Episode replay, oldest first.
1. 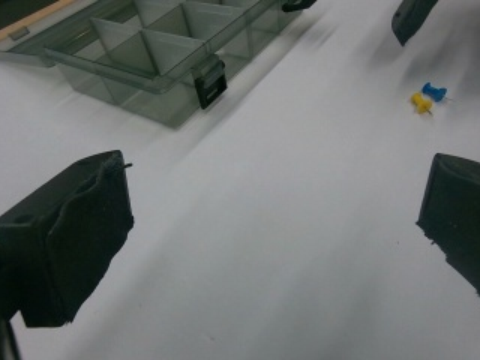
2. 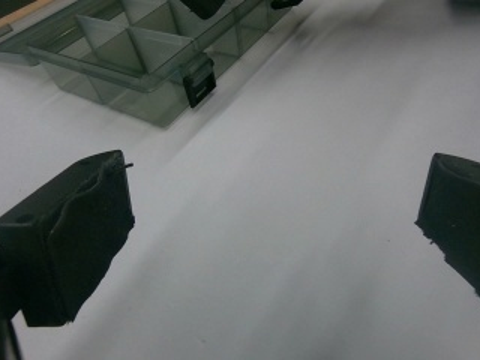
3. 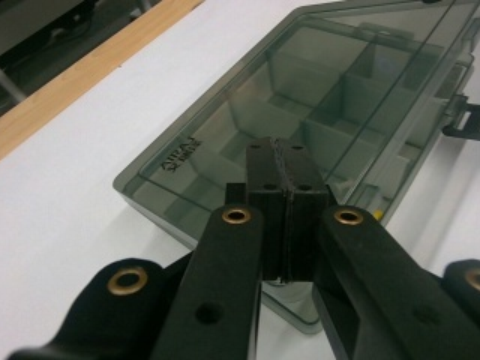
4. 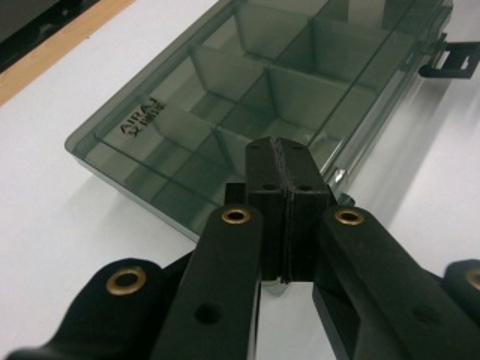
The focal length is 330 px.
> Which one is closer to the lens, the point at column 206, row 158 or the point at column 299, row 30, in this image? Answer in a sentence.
In this photo, of the point at column 206, row 158 and the point at column 299, row 30, the one closer to the camera is the point at column 206, row 158.
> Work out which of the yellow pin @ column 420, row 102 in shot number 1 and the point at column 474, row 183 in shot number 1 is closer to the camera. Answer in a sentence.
In the comparison between the yellow pin @ column 420, row 102 in shot number 1 and the point at column 474, row 183 in shot number 1, the closer to the camera is the point at column 474, row 183 in shot number 1.
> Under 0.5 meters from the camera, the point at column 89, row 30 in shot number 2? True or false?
true
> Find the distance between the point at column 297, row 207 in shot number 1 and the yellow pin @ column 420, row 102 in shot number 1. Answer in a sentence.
Measured in 3D, the distance from the point at column 297, row 207 in shot number 1 to the yellow pin @ column 420, row 102 in shot number 1 is 0.111 meters.
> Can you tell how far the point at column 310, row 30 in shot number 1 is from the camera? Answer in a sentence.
The camera is separated from the point at column 310, row 30 in shot number 1 by 0.293 meters.
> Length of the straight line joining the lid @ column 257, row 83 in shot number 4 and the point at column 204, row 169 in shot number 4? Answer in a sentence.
The real-world distance between the lid @ column 257, row 83 in shot number 4 and the point at column 204, row 169 in shot number 4 is approximately 0.056 meters.
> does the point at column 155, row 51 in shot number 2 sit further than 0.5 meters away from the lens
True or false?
false
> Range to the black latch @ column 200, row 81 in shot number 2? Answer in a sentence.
The black latch @ column 200, row 81 in shot number 2 is at a depth of 0.220 meters.
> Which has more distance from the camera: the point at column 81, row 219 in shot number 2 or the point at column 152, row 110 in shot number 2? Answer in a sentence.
Depth comparison of the point at column 152, row 110 in shot number 2 and the point at column 81, row 219 in shot number 2: the farther is the point at column 152, row 110 in shot number 2.
